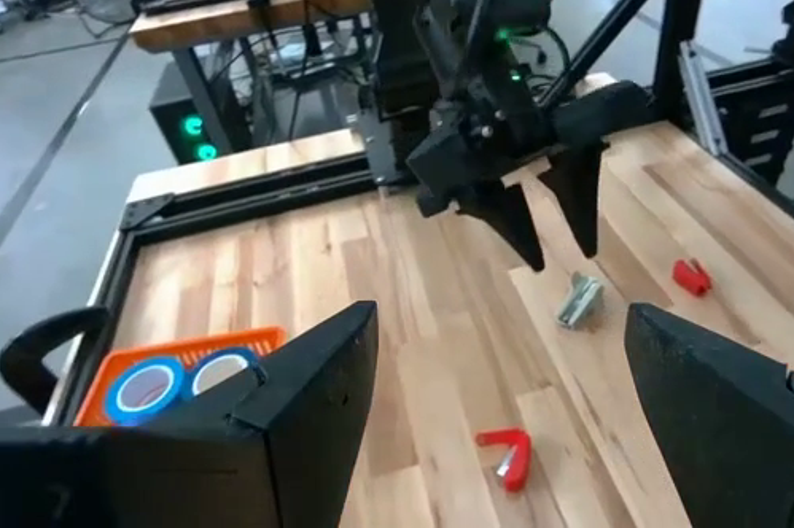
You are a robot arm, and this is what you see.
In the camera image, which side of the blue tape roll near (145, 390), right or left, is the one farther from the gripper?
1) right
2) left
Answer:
2
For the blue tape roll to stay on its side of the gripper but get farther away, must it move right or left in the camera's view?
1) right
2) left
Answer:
2
